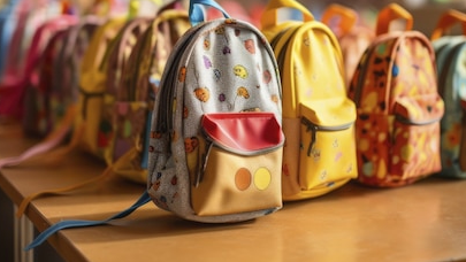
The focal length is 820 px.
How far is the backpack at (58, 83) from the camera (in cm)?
207.4
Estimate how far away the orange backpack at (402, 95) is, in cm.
158.2
